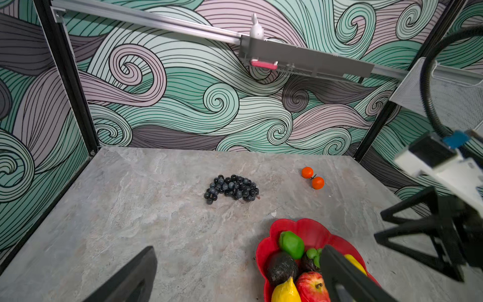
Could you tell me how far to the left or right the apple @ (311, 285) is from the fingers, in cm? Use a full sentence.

Compared with the fingertips, the apple @ (311, 285) sits off to the side by 13.3 cm to the right.

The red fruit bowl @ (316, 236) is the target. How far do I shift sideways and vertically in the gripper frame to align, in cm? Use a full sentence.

The gripper should go 20.1 cm to the right and 27.5 cm down.

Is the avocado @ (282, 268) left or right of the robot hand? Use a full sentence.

In the photo, the avocado @ (282, 268) is found to the right of the gripper.

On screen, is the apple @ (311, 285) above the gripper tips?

No.

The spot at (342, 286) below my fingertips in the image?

Yes.

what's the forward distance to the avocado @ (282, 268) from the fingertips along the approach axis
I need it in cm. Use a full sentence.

The forward distance from the fingertips along the approach axis to the avocado @ (282, 268) is 13.4 cm.

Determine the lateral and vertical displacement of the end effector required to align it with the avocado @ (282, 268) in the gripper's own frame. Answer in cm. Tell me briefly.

You'd move 8.7 cm to the right and 23.5 cm down.

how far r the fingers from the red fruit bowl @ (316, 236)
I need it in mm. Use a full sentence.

The gap between the jaw tips and the red fruit bowl @ (316, 236) is about 413 mm.

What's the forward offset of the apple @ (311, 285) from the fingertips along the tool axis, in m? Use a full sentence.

The along-axis distance from the fingertips to the apple @ (311, 285) works out to 0.109 m.

